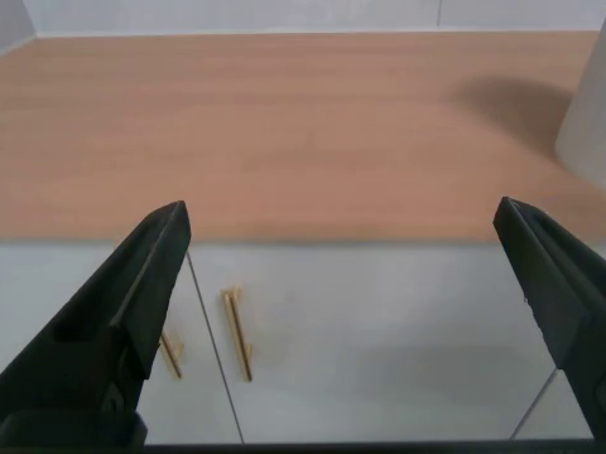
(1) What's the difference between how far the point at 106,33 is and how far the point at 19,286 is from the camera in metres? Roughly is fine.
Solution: approximately 0.42 meters
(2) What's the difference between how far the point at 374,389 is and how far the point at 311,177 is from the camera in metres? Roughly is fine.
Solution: approximately 0.15 meters
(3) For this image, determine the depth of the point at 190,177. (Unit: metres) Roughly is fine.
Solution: approximately 0.39 meters
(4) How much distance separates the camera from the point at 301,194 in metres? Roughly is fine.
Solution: approximately 0.36 meters
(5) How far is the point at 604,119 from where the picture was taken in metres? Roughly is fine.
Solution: approximately 0.34 meters
